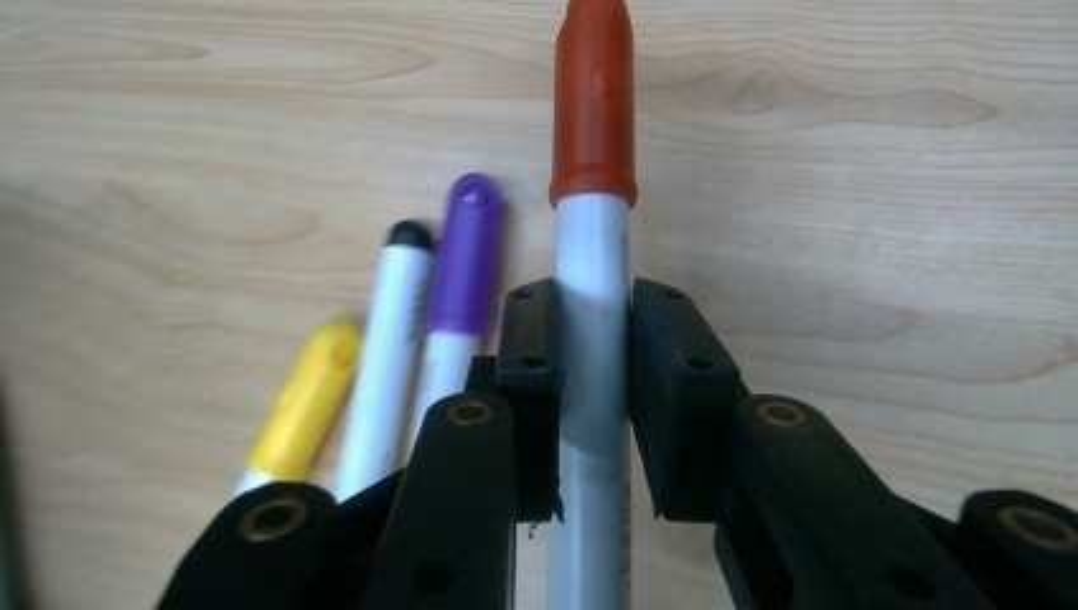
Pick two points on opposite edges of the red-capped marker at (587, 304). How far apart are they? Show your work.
True size ≈ 1.2 cm
Edges: (559, 304), (625, 305)
Size in the image = √((625 - 559)² + (305 - 304)²) = 66 px
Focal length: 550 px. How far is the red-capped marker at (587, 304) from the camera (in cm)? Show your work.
Depth = focal length × true size / size in the image = 550 × 1.2 / 66 = 10.0 cm
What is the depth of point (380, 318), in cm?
15.5
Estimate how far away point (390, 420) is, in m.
0.151
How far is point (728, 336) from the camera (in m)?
0.145
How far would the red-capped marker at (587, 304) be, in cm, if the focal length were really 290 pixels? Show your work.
Depth = focal length × true size / size in the image = 290 × 1.2 / 66 = 5.3 cm
